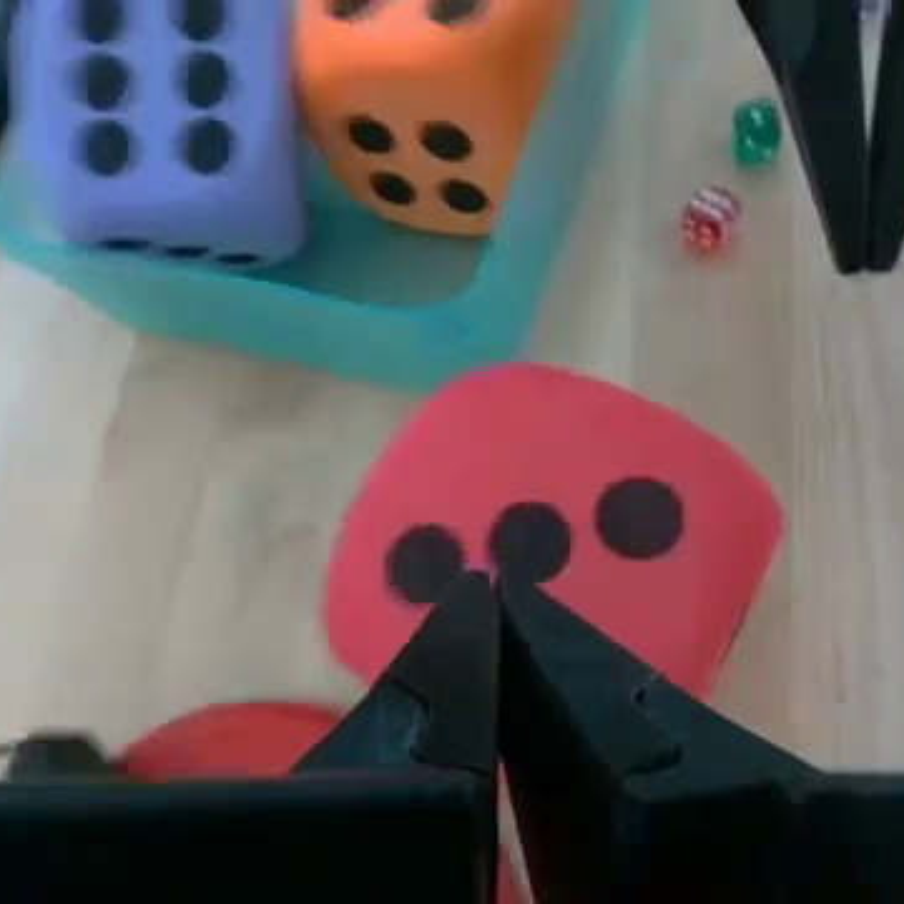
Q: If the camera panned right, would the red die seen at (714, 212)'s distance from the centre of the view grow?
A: No
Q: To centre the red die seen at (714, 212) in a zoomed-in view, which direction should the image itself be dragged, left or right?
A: Left
